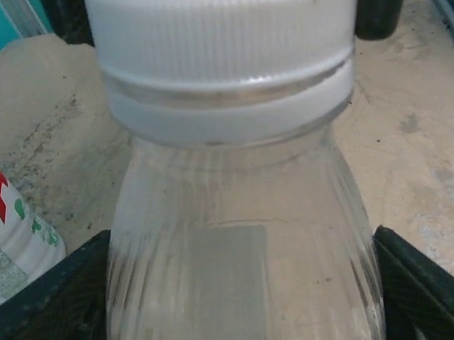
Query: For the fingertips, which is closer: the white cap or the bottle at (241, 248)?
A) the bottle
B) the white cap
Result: A
